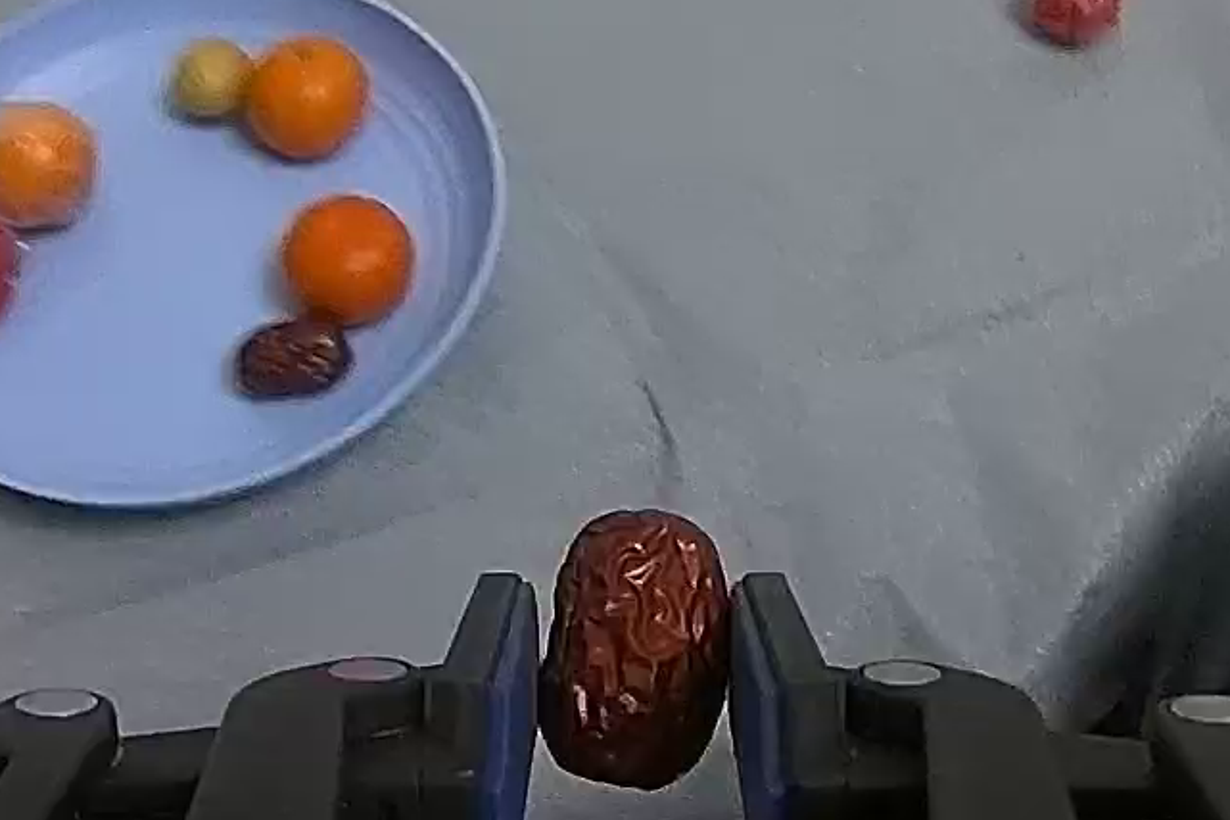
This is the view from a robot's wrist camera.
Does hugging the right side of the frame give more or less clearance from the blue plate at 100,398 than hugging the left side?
more
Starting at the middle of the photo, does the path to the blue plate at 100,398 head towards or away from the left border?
towards
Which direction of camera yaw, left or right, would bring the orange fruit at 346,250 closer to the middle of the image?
left
